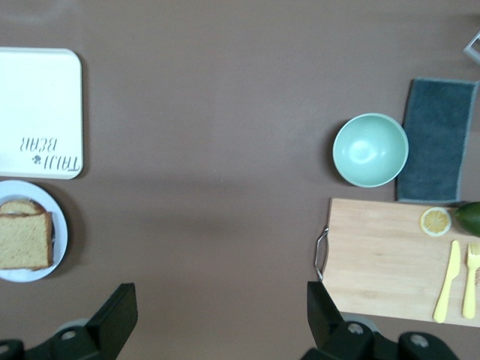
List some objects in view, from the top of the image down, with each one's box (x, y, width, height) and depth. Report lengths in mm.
1. white rectangular tray: [0, 47, 83, 132], 614 mm
2. dark teal towel: [397, 78, 81, 126], 558 mm
3. mint green bowl: [333, 113, 76, 75], 566 mm
4. white plate: [0, 180, 68, 103], 606 mm
5. wooden cutting board: [323, 199, 157, 128], 585 mm
6. bread slice: [0, 199, 45, 15], 608 mm
7. lemon half: [420, 207, 32, 30], 568 mm
8. bread slice: [0, 212, 52, 57], 580 mm
9. yellow knife: [433, 240, 28, 83], 576 mm

